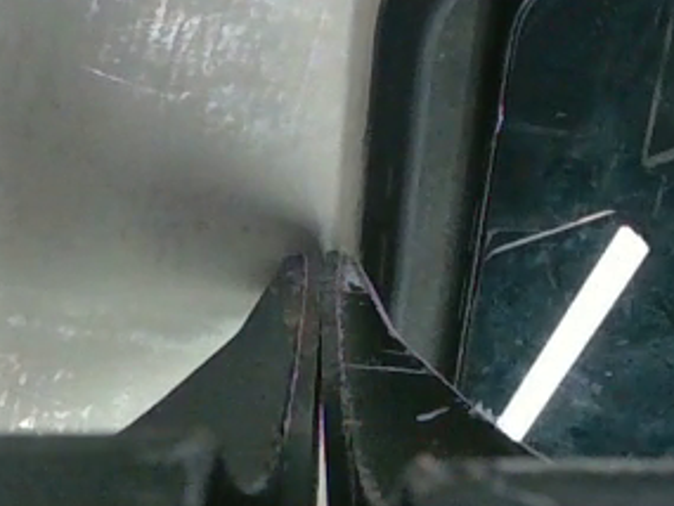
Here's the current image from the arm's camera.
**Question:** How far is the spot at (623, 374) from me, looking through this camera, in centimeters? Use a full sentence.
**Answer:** Relative to the camera, the spot at (623, 374) sits at a depth of 17.4 cm.

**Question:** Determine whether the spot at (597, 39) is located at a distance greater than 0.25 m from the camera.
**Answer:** Nope.

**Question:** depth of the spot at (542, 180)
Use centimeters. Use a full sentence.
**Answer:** Looking through the camera, the spot at (542, 180) is about 14.9 cm away.

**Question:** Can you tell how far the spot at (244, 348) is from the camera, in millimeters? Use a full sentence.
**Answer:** Seen from the camera, the spot at (244, 348) lies at a depth of 104 mm.

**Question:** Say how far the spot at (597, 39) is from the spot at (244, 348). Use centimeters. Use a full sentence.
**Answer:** From the spot at (597, 39) to the spot at (244, 348) it is 7.5 cm.

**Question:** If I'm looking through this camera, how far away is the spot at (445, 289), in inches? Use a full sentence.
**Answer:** The camera is separated from the spot at (445, 289) by 6.1 in.

